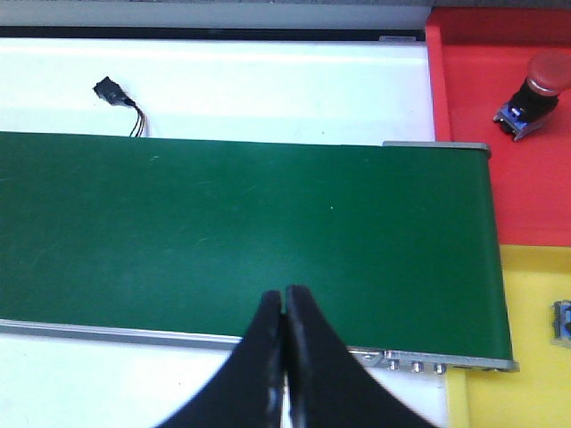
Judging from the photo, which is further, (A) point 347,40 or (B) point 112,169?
(A) point 347,40

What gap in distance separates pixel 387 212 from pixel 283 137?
149mm

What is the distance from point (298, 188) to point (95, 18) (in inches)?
13.76

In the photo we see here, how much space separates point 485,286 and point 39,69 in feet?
1.574

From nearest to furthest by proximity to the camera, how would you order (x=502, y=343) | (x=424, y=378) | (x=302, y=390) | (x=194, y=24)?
(x=302, y=390)
(x=502, y=343)
(x=424, y=378)
(x=194, y=24)

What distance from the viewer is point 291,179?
1.070 feet

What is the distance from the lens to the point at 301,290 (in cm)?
11.2

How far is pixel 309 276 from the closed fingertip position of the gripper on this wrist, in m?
0.178

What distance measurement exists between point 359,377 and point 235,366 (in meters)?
0.022

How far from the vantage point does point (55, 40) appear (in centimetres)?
49.2

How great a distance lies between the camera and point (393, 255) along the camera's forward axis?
0.972 ft

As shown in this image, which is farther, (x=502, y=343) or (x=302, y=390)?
(x=502, y=343)

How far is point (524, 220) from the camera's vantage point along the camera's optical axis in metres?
0.367

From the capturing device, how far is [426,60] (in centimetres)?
45.0

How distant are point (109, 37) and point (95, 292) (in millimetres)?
335

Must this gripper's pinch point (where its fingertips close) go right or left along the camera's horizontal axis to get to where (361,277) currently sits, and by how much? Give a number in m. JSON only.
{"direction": "right", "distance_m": 0.048}

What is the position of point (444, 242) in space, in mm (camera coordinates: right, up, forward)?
(106, -26, 297)

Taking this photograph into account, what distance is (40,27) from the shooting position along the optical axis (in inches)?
20.32

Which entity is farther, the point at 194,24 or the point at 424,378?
the point at 194,24

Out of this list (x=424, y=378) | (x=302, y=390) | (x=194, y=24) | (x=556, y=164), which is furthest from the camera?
(x=194, y=24)

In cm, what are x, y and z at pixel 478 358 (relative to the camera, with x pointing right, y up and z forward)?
(11.3, -9.2, 26.3)

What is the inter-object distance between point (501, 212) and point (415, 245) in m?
0.120

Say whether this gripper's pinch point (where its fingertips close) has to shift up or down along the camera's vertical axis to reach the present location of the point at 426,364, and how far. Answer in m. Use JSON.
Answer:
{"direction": "down", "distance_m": 0.069}

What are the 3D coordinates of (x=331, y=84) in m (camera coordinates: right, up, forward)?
(0.043, 0.122, 0.445)

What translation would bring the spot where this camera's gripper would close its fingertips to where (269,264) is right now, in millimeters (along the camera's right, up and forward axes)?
(-14, -9, 183)

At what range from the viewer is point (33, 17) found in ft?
1.661

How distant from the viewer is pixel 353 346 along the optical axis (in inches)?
10.73
